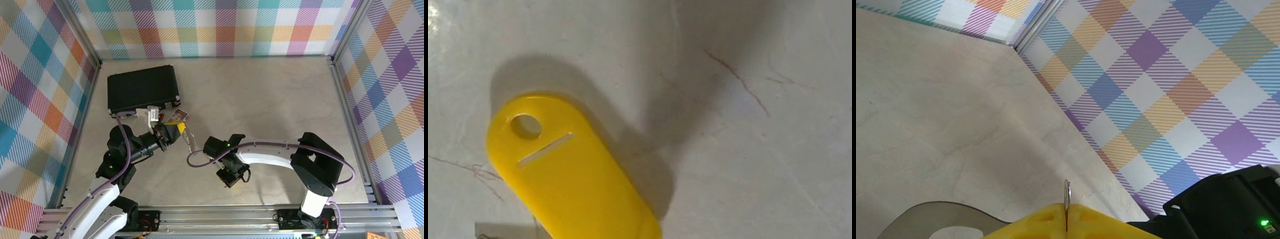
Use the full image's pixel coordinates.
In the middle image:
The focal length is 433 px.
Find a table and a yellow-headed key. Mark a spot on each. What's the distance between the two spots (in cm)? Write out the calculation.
Table: pixel (805, 72), depth ≈ 8.0 cm
Yellow-headed key: pixel (569, 182), depth ≈ 8.9 cm
Gap across the image ≈ 5.0 cm
Depth gap = 8.9 - 8.0 = 0.9 cm
Distance = √(gap across the image² + depth gap²) = √(5.0² + 0.9²) = 5.1 cm
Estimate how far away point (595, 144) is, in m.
0.086
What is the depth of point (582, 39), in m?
0.078
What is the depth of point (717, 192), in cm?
9.4
